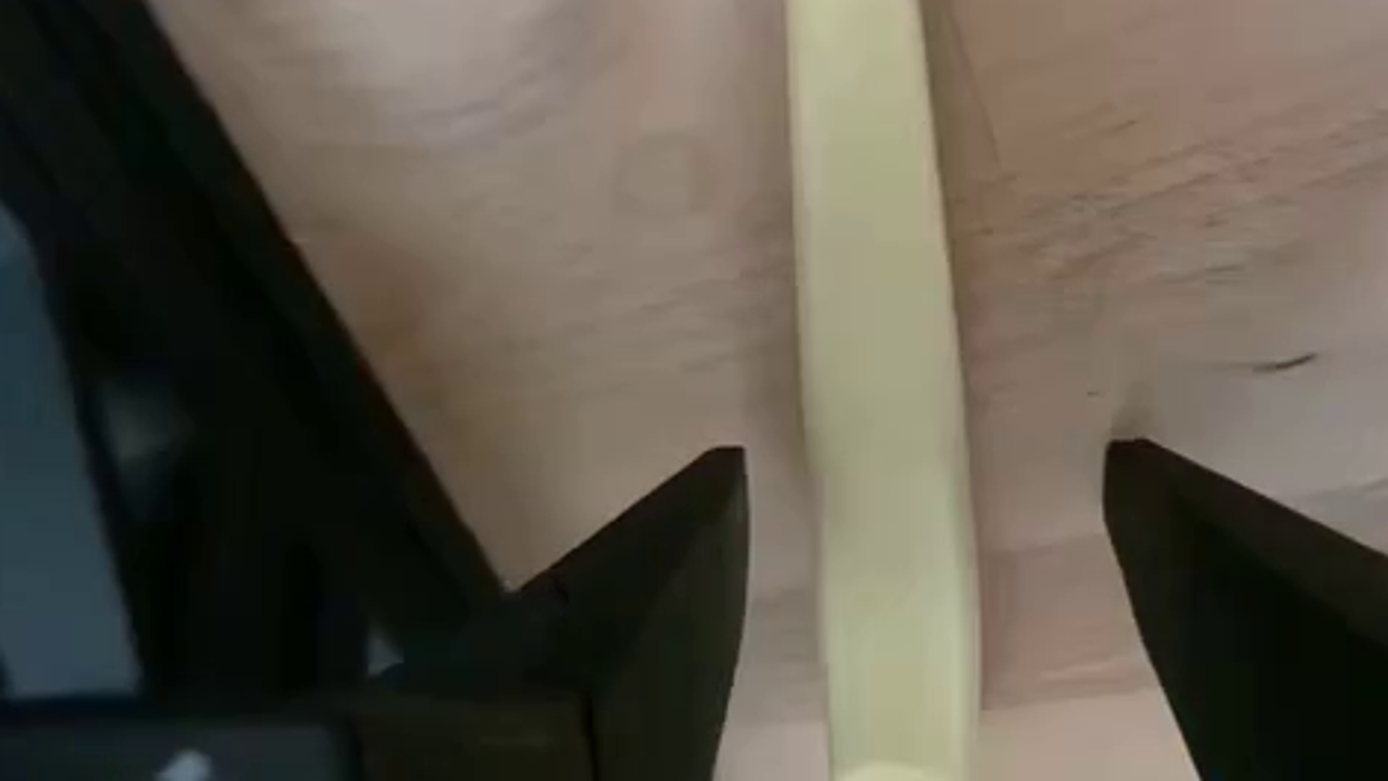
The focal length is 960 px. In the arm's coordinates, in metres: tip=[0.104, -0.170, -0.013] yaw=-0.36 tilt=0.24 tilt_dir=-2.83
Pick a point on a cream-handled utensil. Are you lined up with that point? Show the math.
Cream-handled utensil: pixel (873, 299)
Spot straight below the gripper: (924, 474)
Gap right in the picture ≈ -0.007 m
Gap up in the picture ≈ 0.023 m
Picture right, in the arm's axes = (cos(yaw), sin(yaw)) = (cos(-0.36), sin(-0.36)) = (0.936, -0.352)
Picture up, in the arm's axes = (-sin(yaw), cos(yaw)) = (0.352, 0.936)
Move = gap right × picture right + gap up × picture up = -0.007 × (0.936, -0.352) + 0.023 × (0.352, 0.936) = (0.002, 0.024) m
Target = tip + move = (0.104, -0.170) + (0.002, 0.024) = (0.106, -0.146) m
Length of the move = √(0.002² + 0.024²) = 0.024 m
Lined up (within 0.02 m)? 0.024 ≥ 0.02, so no
